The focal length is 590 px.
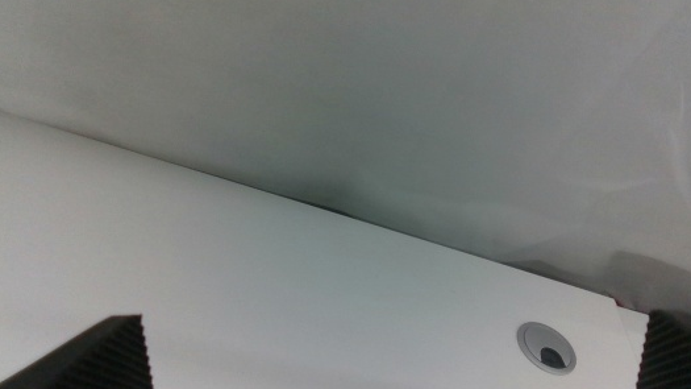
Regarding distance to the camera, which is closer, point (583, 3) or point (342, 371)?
point (342, 371)

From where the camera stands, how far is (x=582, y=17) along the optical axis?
19.55 inches

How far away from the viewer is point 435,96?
1.784 ft

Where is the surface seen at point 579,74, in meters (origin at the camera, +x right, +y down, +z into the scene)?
(0.210, -0.107, 0.530)

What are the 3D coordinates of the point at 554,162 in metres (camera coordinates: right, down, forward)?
(0.209, -0.032, 0.590)

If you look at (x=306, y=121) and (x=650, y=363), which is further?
(x=306, y=121)

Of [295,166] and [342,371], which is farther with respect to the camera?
[295,166]

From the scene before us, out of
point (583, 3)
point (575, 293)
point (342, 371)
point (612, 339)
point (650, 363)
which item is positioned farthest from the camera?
point (575, 293)

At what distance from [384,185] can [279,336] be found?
0.710 ft

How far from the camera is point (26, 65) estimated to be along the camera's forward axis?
535 millimetres

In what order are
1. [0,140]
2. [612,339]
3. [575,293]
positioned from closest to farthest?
[0,140]
[612,339]
[575,293]

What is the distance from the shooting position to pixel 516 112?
1.818 feet

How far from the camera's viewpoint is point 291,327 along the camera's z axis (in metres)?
0.46

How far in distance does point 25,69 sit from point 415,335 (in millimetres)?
413

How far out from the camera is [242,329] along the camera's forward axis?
1.465ft

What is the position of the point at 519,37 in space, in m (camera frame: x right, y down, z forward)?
(0.148, -0.134, 0.507)

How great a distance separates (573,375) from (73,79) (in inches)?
20.37

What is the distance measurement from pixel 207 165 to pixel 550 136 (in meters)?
0.34

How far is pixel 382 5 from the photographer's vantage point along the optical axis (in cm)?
49.3

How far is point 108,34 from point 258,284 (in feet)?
0.81

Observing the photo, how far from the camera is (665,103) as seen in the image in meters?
0.55

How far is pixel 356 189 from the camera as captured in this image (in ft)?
2.01

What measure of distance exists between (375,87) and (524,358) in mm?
274
